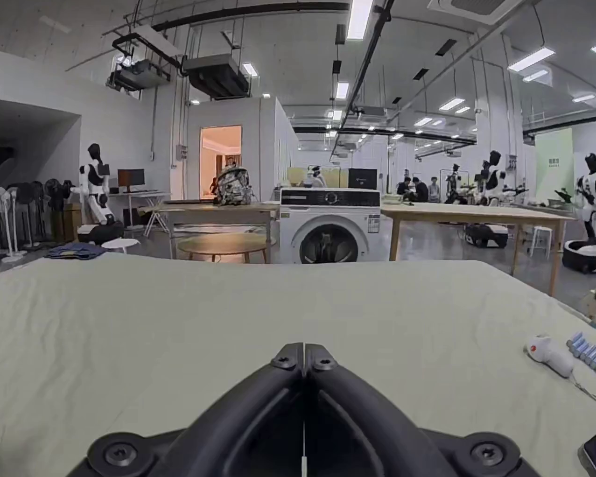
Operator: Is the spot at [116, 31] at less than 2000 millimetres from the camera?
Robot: Nope.
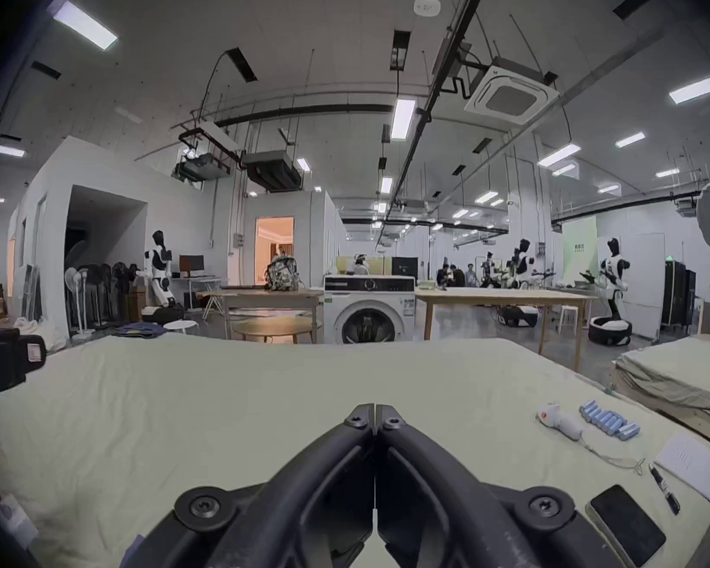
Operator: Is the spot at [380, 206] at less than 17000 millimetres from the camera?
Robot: Yep.
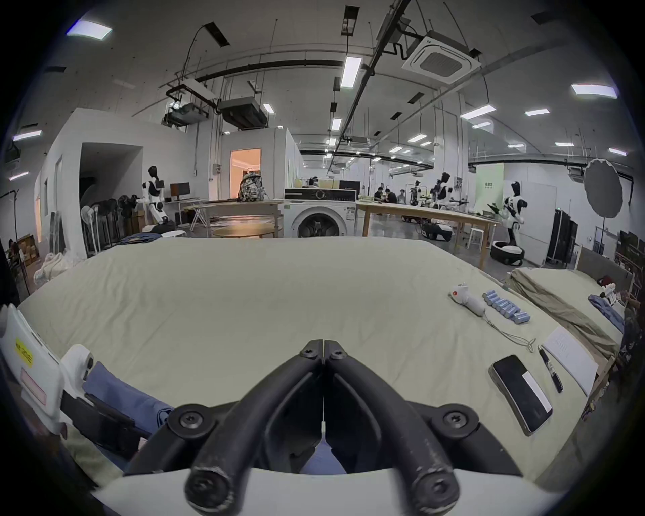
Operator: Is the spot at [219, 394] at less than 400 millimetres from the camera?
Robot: Yep.
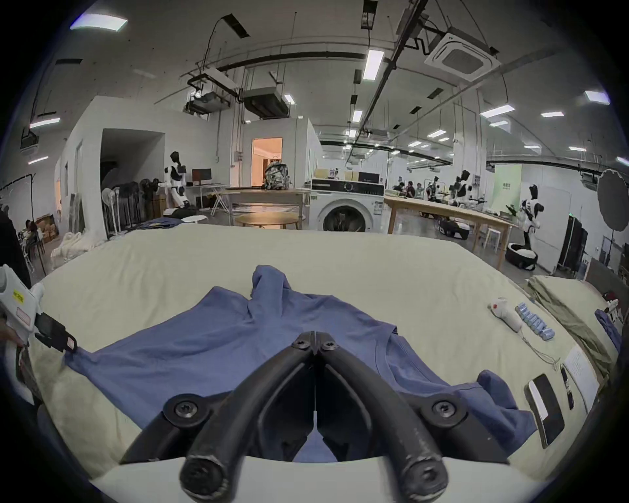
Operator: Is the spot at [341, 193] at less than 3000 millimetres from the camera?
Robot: Yep.
